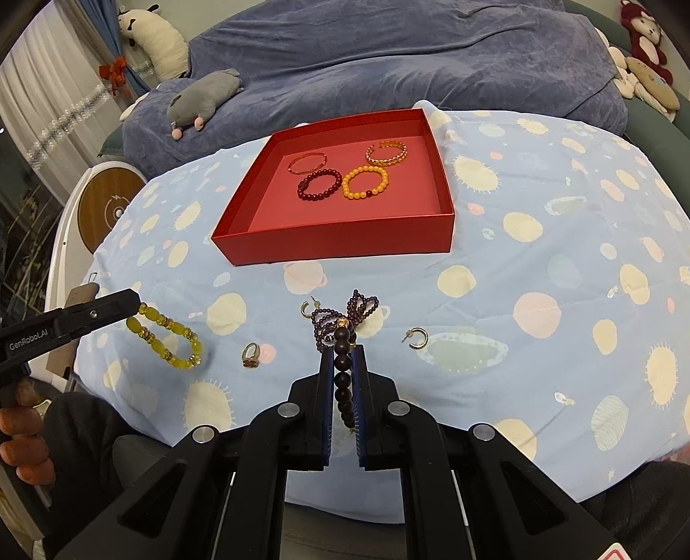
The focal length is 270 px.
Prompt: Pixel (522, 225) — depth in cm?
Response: 25 cm, roughly.

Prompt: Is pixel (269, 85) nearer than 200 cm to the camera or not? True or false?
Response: True

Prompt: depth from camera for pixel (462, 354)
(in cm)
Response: 19 cm or so.

